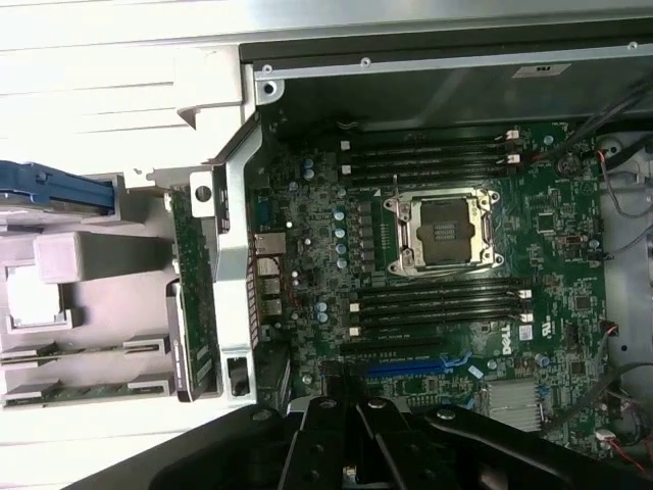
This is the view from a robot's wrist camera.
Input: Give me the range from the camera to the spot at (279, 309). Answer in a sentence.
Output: The spot at (279, 309) is at a depth of 34cm.
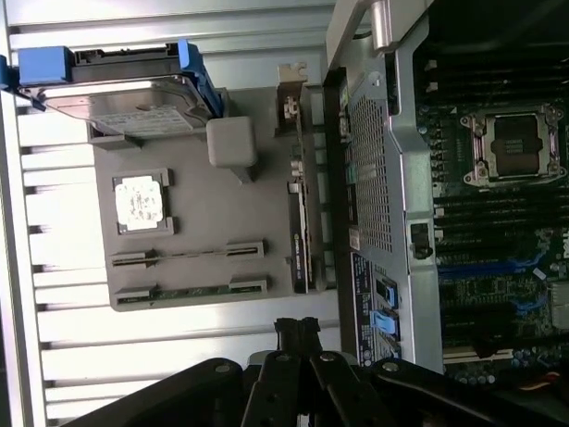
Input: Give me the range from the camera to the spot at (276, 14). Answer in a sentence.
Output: The spot at (276, 14) is at a depth of 37cm.
